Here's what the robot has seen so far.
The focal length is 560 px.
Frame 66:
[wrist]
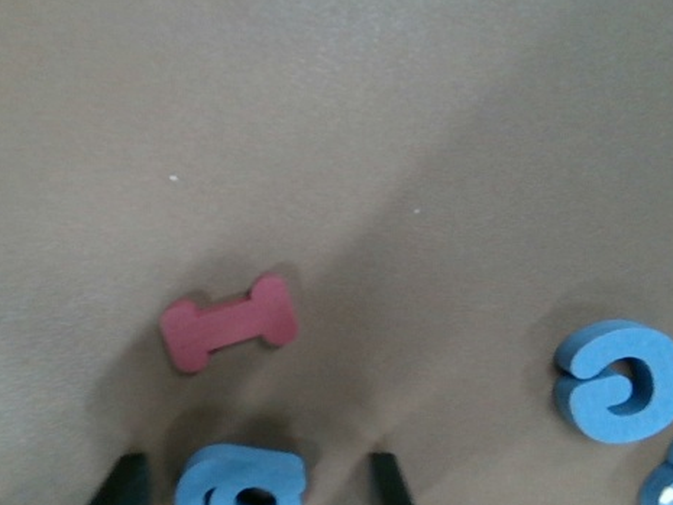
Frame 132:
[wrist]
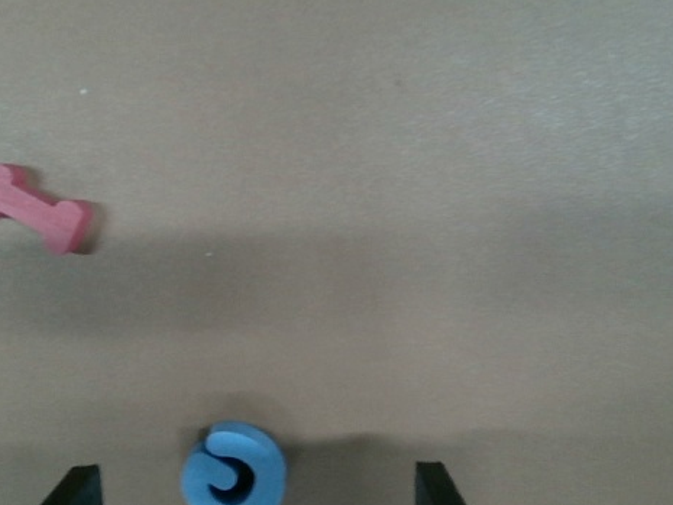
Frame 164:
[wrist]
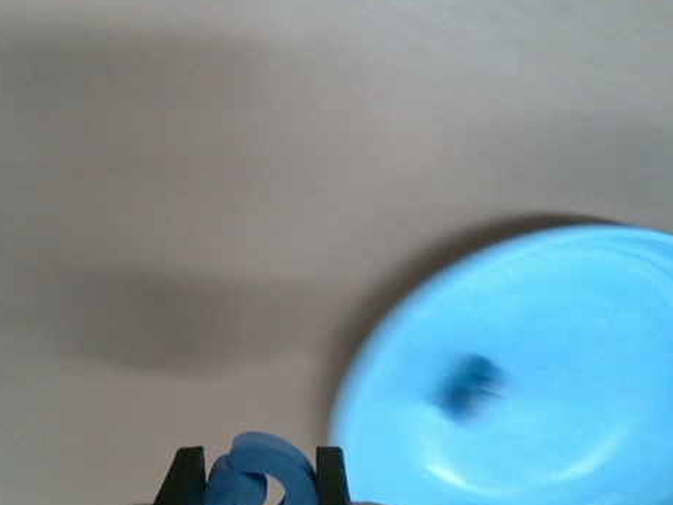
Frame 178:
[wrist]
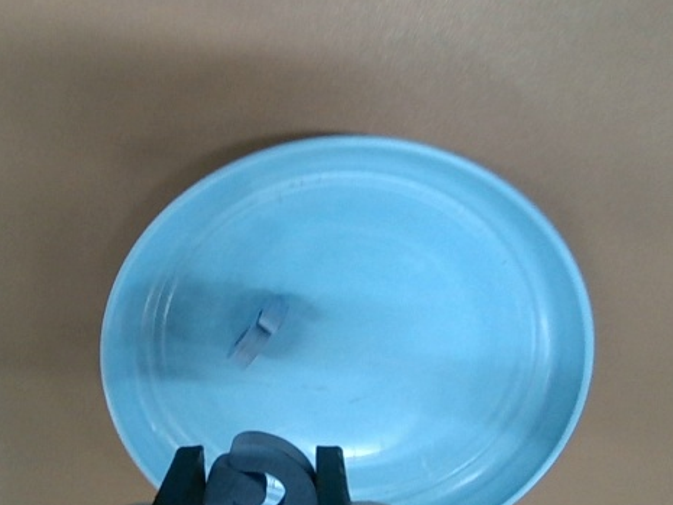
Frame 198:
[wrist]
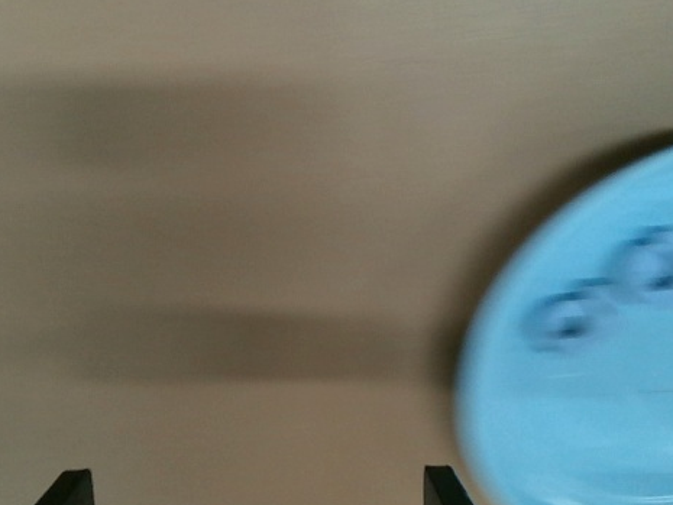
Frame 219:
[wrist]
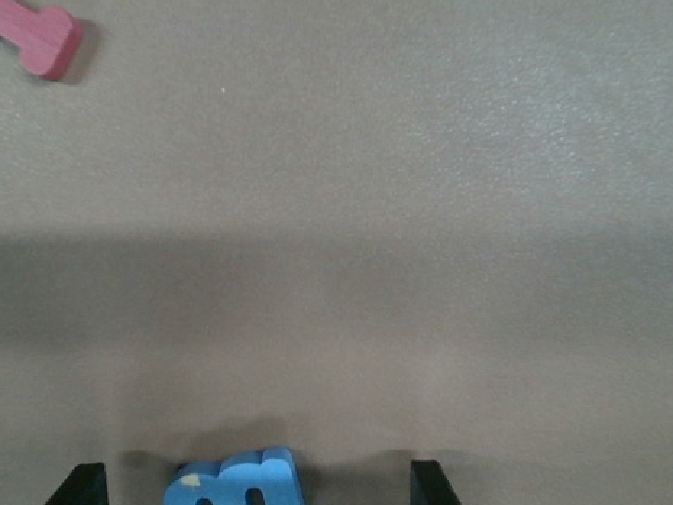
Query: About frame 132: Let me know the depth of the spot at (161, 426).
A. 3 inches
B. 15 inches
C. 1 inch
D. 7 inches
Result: D
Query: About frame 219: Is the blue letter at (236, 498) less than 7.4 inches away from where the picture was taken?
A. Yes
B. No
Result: A
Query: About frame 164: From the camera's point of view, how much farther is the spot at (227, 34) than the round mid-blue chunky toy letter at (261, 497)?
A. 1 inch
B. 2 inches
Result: B
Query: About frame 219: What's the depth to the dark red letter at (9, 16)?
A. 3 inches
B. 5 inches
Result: B
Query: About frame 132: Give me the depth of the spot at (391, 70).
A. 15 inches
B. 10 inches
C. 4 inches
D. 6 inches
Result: D
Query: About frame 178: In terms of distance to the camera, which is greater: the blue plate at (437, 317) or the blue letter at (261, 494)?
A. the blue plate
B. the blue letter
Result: A
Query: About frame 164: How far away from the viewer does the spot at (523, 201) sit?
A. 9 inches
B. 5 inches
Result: A
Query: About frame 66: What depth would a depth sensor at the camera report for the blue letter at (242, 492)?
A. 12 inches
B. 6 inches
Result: B
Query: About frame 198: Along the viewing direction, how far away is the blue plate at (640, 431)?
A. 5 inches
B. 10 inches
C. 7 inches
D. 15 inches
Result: B
